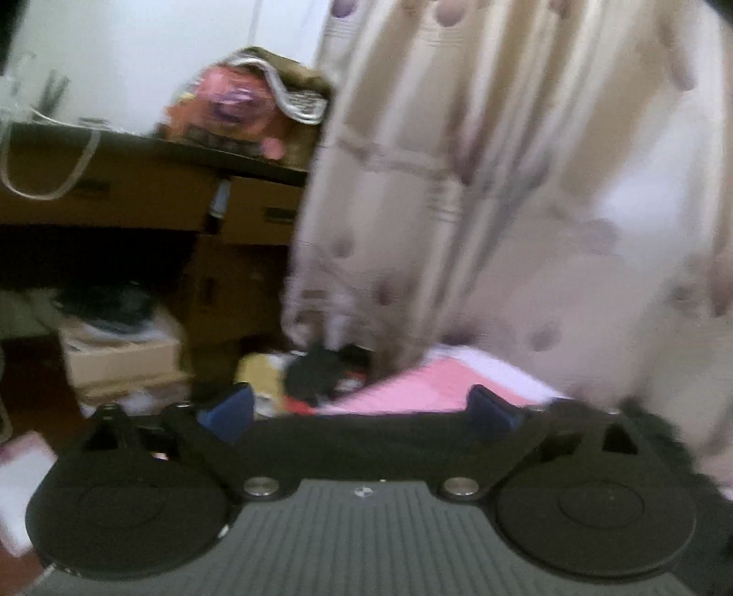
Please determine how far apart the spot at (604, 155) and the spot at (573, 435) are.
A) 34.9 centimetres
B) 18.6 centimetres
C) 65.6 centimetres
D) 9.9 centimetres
C
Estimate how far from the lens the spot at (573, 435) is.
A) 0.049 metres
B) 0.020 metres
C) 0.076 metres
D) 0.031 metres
C
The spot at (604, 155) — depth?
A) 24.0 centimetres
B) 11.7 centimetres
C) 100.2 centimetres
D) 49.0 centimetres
D
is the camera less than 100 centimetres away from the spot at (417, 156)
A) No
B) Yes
B
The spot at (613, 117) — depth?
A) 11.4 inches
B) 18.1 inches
B
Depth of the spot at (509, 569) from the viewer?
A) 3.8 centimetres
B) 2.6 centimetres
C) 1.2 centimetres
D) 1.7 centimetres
A
